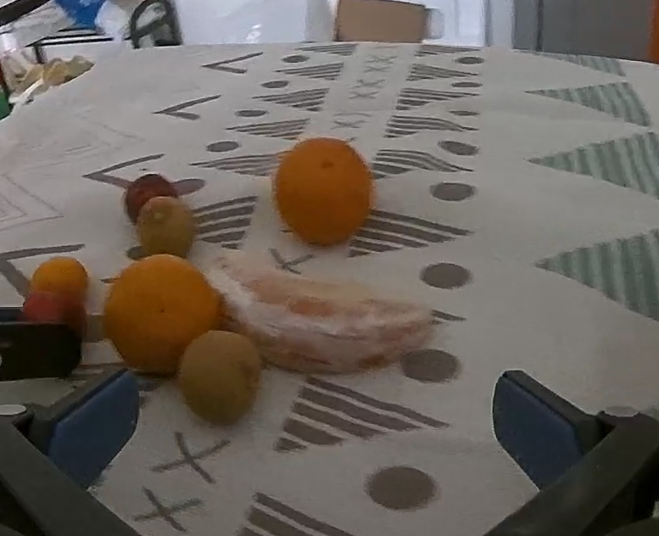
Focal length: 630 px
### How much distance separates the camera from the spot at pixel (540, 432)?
The spot at pixel (540, 432) sits about 11.1 centimetres away.

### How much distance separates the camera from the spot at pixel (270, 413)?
The spot at pixel (270, 413) sits about 19.6 centimetres away.

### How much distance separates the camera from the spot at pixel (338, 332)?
The spot at pixel (338, 332) sits about 19.8 centimetres away.

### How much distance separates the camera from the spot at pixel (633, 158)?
The spot at pixel (633, 158) sits about 29.2 centimetres away.

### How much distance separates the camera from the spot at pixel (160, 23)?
The spot at pixel (160, 23) sits about 175.5 centimetres away.

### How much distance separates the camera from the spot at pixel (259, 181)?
The spot at pixel (259, 181) sits about 29.6 centimetres away.

